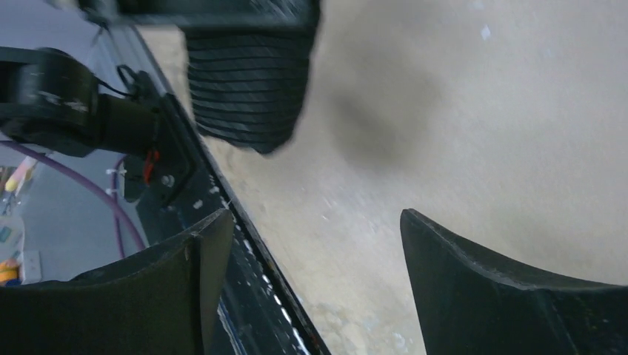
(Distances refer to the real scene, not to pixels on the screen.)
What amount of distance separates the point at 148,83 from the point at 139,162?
0.112m

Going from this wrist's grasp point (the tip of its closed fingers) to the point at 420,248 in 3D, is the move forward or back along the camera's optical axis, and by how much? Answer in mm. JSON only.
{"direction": "back", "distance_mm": 28}

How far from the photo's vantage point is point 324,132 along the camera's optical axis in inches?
10.34

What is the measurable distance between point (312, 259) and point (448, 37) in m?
0.188

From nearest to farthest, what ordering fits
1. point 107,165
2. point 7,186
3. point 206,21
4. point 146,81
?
1. point 206,21
2. point 146,81
3. point 107,165
4. point 7,186

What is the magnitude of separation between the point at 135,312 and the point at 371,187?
0.598 ft

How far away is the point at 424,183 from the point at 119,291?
0.185 meters

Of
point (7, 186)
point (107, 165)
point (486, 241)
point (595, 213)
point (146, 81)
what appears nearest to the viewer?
point (595, 213)

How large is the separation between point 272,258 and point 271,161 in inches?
3.40

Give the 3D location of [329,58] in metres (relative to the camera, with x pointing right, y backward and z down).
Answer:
(0.008, -0.268, -0.104)

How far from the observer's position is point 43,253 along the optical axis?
23.14 inches

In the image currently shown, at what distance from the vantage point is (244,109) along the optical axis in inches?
5.97

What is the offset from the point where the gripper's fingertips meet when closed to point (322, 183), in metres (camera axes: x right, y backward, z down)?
(0.004, -0.108, -0.015)

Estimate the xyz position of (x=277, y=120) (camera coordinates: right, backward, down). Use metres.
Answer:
(-0.021, -0.157, -0.030)

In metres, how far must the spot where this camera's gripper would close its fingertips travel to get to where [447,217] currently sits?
0.097

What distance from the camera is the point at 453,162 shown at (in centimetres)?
20.3

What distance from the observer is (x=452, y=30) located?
0.695 feet

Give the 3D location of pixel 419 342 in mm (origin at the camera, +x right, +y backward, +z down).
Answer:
(63, -203, 101)

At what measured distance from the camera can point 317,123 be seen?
0.268 metres

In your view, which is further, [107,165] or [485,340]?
[107,165]

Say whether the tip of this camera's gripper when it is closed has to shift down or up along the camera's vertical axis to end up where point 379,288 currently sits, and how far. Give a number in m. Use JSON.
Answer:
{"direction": "down", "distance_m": 0.058}

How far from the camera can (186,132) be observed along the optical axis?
368 mm

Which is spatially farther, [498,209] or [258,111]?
[498,209]

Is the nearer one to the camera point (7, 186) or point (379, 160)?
point (379, 160)

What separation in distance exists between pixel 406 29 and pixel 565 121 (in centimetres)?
12.1

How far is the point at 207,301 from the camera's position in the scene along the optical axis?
0.380ft

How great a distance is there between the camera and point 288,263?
0.270m
